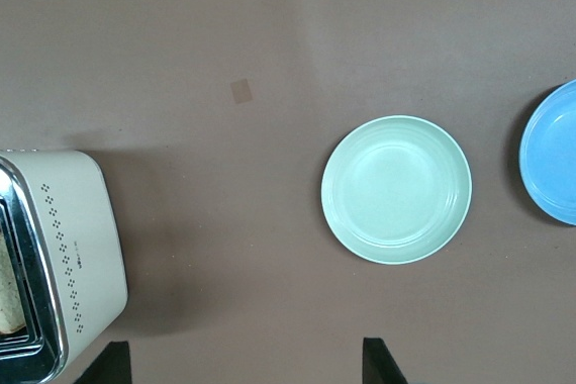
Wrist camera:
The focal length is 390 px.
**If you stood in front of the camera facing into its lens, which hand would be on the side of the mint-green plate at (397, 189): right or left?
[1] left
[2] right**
1

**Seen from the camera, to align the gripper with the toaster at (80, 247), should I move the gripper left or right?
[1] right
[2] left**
2

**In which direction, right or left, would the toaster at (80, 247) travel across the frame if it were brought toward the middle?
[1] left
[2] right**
2

